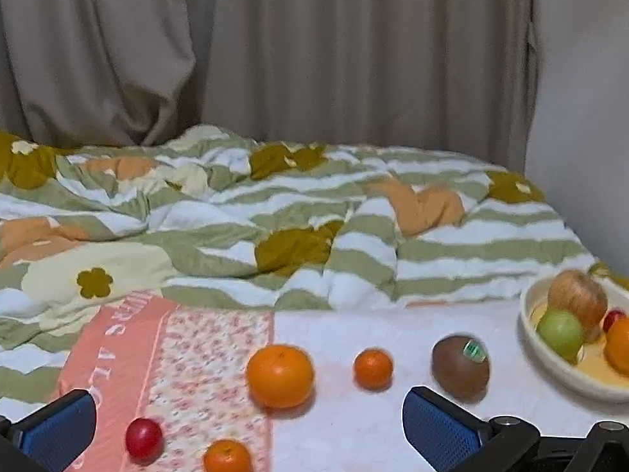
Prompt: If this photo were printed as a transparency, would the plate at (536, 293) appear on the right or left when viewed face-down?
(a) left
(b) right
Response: a

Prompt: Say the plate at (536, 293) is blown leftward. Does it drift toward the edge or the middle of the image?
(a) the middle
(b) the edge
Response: a

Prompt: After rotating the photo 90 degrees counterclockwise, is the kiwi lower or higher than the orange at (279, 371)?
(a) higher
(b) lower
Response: a

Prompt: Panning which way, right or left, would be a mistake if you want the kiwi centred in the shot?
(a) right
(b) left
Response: b

